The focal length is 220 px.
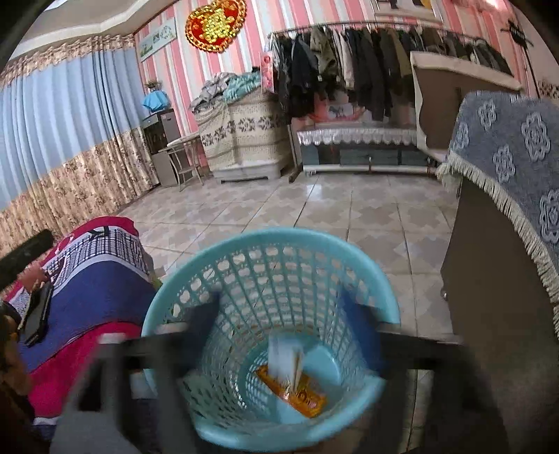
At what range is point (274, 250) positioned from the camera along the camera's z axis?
290 mm

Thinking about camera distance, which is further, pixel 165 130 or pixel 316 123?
pixel 165 130

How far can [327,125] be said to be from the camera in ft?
5.616

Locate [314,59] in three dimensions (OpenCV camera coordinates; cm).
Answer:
(25.1, -126.5, 122.6)

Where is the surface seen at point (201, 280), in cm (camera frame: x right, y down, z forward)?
(-10.2, 6.7, 26.2)

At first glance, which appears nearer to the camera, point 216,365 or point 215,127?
point 216,365

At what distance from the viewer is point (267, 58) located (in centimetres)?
128.3

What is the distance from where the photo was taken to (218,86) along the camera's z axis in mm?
1584

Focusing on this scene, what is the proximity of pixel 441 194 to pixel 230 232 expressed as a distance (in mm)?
1491

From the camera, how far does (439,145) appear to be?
3.623 ft

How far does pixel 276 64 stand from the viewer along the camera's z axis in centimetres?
128.5

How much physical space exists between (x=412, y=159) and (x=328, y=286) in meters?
1.695

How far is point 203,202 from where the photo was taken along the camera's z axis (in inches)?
70.94

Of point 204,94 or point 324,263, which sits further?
point 204,94

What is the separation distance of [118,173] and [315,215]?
2.507 metres

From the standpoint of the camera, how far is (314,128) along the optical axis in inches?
66.48

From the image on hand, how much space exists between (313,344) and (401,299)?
49.8 centimetres
